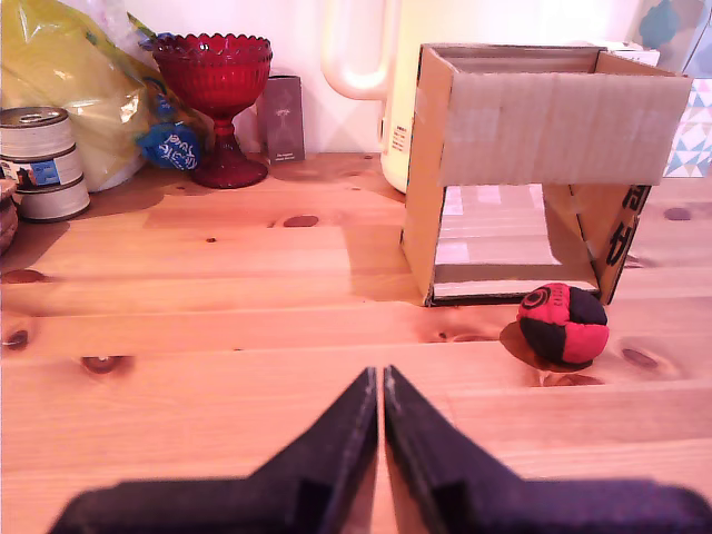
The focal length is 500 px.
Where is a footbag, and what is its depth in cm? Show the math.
Position in the image: (565, 324)
Opposite edges: (550, 362), (575, 287)
Size in pixels = sqrt((575 - 550)**2 + (362 - 287)**2) = 79 px
True size ~ 5.3 cm
Distance from the camera = focal length * true size / size in pixels = 500 * 5.3 / 79 = 33.5 cm
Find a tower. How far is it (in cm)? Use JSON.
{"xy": [535, 167], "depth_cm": 33.6}
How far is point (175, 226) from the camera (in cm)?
49.9
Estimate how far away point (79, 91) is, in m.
0.513
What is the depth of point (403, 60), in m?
0.500
